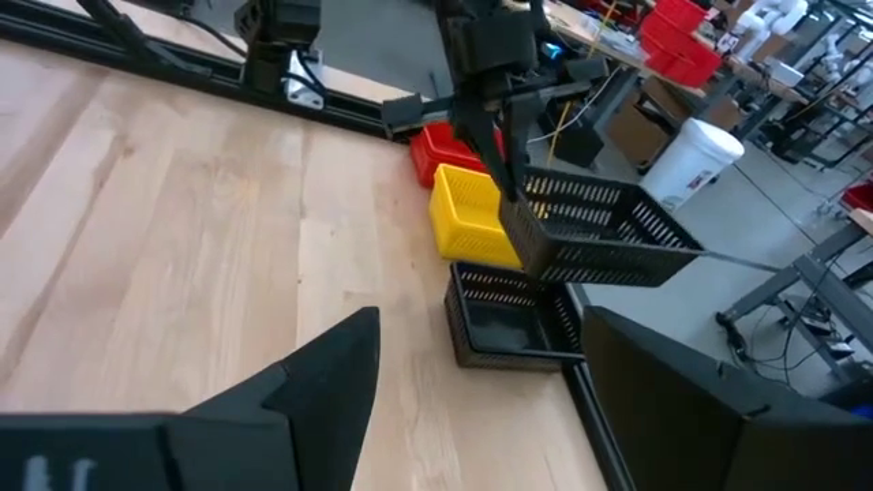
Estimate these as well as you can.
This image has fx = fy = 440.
[INFO] the black basket at 632,253 length: 17.7 cm.
[INFO] shallower of the yellow basket at 465,198 and the black basket at 632,253: The black basket.
